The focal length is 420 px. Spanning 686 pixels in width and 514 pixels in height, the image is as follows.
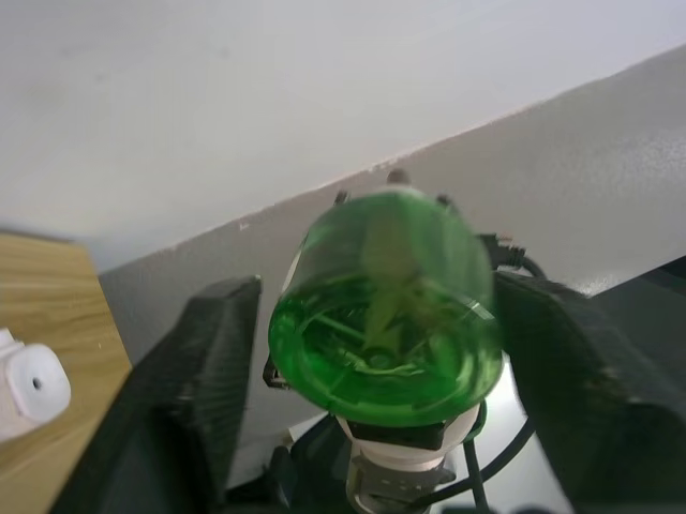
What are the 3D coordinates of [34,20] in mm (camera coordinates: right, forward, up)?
(-145, 197, 111)

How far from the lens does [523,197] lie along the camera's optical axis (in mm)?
729

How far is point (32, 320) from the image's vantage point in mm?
368

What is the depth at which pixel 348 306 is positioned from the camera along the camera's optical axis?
78mm

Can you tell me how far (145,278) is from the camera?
2.343 ft

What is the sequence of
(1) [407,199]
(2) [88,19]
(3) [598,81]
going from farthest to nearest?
(3) [598,81], (2) [88,19], (1) [407,199]

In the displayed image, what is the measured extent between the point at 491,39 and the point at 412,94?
10.0cm

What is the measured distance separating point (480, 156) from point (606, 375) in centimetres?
69.5

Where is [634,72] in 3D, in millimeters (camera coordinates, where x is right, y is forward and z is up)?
(481, 688, 305)

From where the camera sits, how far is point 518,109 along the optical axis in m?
0.690

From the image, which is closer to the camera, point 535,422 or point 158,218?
point 535,422

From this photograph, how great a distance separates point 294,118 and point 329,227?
0.362m

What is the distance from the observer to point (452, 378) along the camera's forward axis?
0.273ft

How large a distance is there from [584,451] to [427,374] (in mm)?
29

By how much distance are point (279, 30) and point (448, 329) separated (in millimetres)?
272

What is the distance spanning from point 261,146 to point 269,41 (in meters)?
0.178

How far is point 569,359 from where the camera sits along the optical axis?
67 mm

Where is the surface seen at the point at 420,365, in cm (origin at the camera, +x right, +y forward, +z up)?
(1.5, 8.3, -2.1)

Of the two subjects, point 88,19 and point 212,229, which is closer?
point 88,19

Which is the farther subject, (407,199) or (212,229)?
(212,229)

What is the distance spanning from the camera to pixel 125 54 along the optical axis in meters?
0.243

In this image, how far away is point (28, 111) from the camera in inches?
9.92

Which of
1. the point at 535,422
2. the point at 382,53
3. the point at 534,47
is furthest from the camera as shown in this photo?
the point at 534,47
